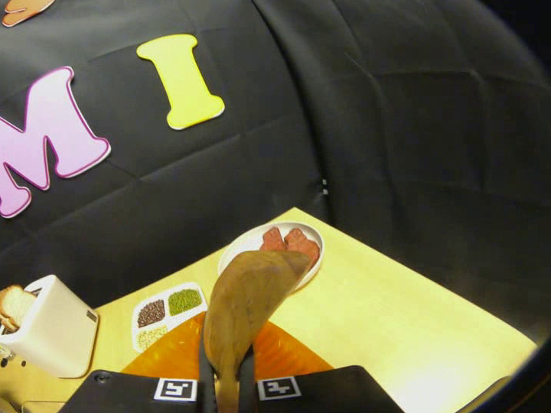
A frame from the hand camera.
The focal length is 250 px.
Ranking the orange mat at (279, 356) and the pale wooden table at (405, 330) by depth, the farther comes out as the pale wooden table.
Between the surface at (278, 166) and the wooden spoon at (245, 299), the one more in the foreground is the wooden spoon at (245, 299).
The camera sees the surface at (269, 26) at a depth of 24.6 inches.
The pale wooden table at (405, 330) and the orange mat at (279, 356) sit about 10.2 inches from each other.
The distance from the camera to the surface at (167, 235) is 23.2 inches.
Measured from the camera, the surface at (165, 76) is 19.5 inches away.
